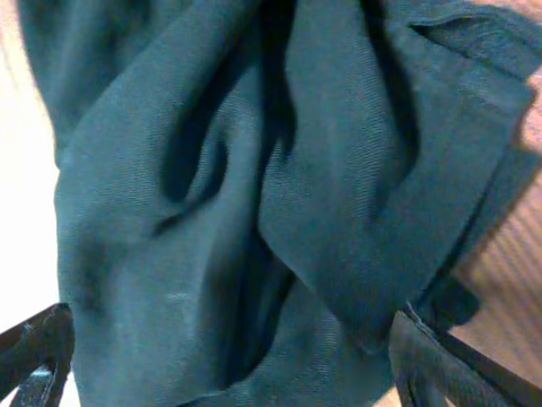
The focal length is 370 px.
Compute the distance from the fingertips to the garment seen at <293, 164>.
I estimate 6.2 cm.
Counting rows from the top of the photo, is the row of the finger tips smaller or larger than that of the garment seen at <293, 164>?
The row number is larger for the finger tips.
